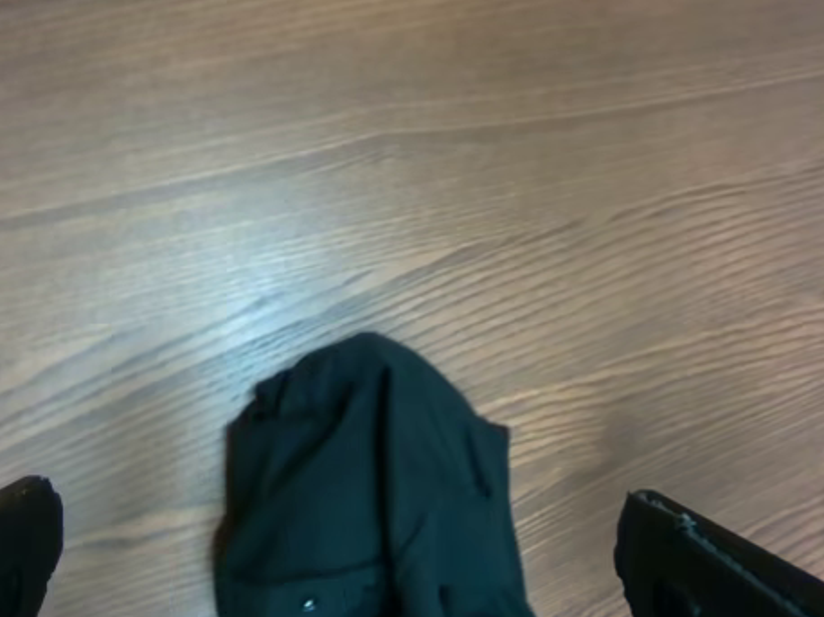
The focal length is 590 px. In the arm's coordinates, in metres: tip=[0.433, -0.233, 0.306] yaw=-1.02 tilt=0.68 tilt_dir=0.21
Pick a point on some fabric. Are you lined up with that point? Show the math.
Fabric: pixel (367, 538)
Where the gripper would land, going straight down: (219, 434)
Offset right in the image ≈ 0.081 m
Offset up in the image ≈ -0.056 m
Image right, in the arm's axes = (cos(yaw), sin(yaw)) = (cos(-1.02), sin(-1.02)) = (0.523, -0.852)
Image up, in the arm's axes = (-sin(yaw), cos(yaw)) = (0.852, 0.523)
Move = offset right * image right + offset up * image up = 0.081 * (0.523, -0.852) + (-0.056) * (0.852, 0.523) = (-0.005, -0.098) m
New position = tip + move = (0.433, -0.233) + (-0.005, -0.098) = (0.428, -0.331) m
Distance to move = sqrt((-0.005)^2 + (-0.098)^2) = 0.098 m
Lined up (within 0.02 m)? 0.098 >= 0.02, so no
